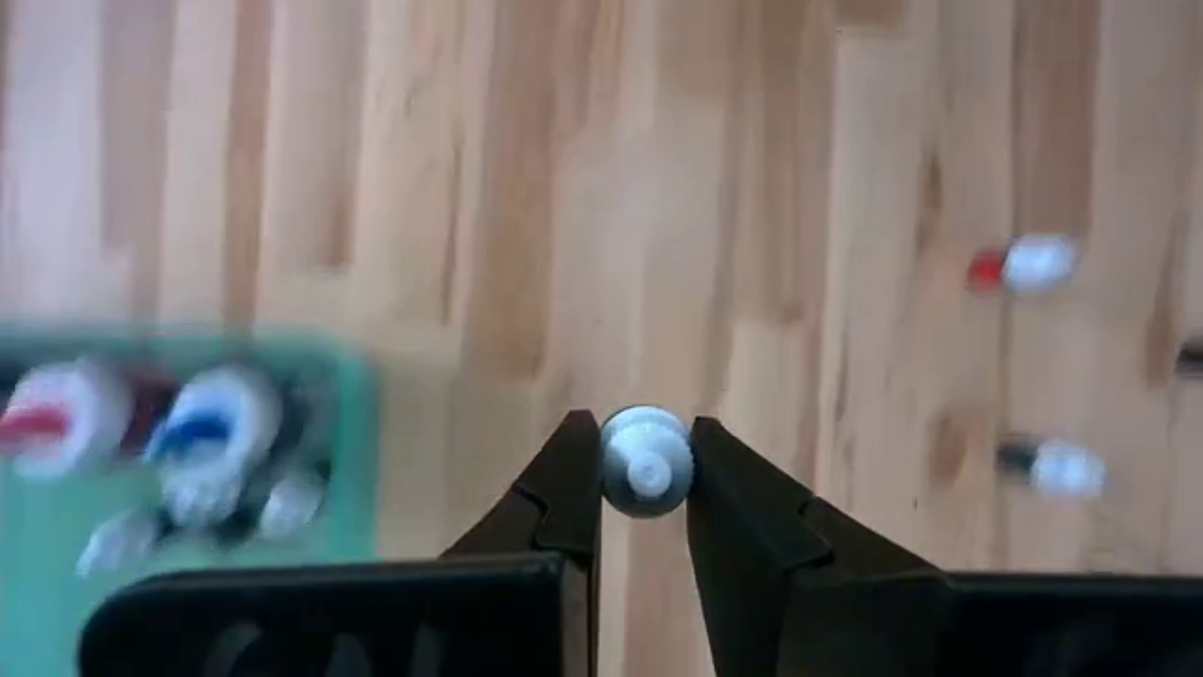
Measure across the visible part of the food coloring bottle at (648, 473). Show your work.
Physical span ~ 1.8 cm
Edge pixels: (648, 407), (648, 518)
Span in pixels = 518 - 407 = 111 px
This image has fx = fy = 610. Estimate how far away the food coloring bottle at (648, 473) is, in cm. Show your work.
Depth = focal length * physical span / span in pixels = 610 * 1.8 / 111 = 9.9 cm
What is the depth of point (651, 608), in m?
0.285
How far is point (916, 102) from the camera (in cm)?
29.5
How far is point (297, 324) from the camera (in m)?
0.281
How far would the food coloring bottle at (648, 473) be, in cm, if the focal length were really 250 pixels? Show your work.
Depth = focal length * physical span / span in pixels = 250 * 1.8 / 111 = 4.1 cm
